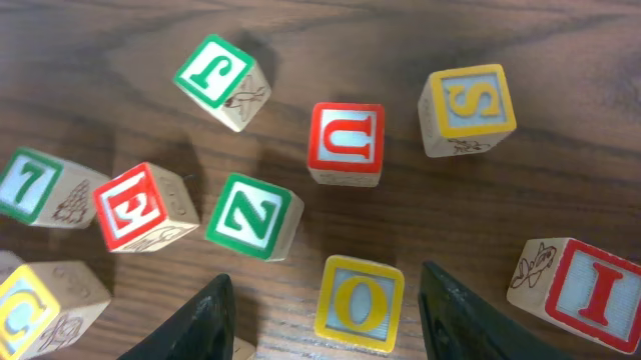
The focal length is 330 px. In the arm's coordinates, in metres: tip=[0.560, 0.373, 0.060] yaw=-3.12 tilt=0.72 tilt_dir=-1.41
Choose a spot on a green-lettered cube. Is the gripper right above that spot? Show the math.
Green-lettered cube: at (254, 221)
Going straight down, the gripper lands at: (326, 292)
Error right in the image ≈ -0.029 m
Error up in the image ≈ 0.028 m
Image right, in the arm's axes = (cos(yaw), sin(yaw)) = (cos(-3.12), sin(-3.12)) = (-1.000, -0.022)
Image up, in the arm's axes = (-sin(yaw), cos(yaw)) = (0.022, -1.000)
Move = error right × image right + error up × image up = -0.029 × (-1.000, -0.022) + 0.028 × (0.022, -1.000) = (0.030, -0.027) m
New position = tip + move = (0.560, 0.373) + (0.030, -0.027) = (0.590, 0.346) m
Distance to move = √(0.030² + (-0.027)²) = 0.040 m
Lined up (within 0.02 m)? 0.040 ≥ 0.02, so no
